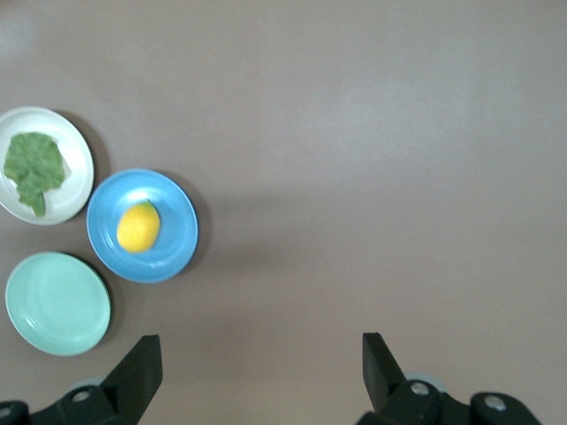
[request] Roughly how far is the surface at <511, 198> from the surface at <198, 177> in the actual scene?
[reply] 20.9 inches
[request] Let me know the depth of the surface at <532, 53>.
[reply] 20.8 inches
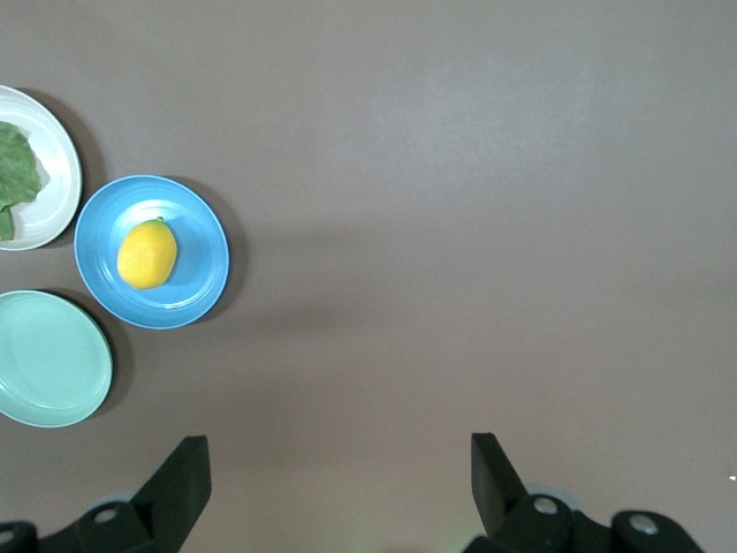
[request] Roughly how far is the surface at <112, 419> from the surface at <33, 204> in the actual scene?
[reply] 12.6 inches
[request] Let me know the depth of the surface at <413, 207>.
[reply] 22.5 inches
